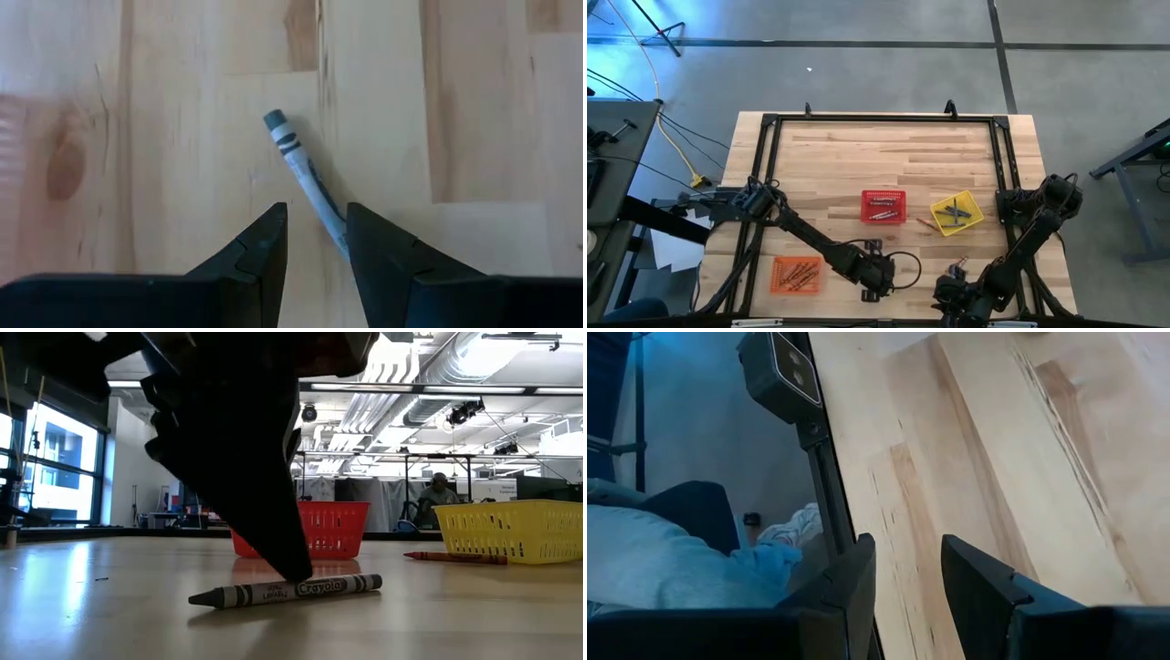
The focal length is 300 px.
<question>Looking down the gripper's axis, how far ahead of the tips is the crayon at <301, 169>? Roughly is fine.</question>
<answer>1 centimetre</answer>
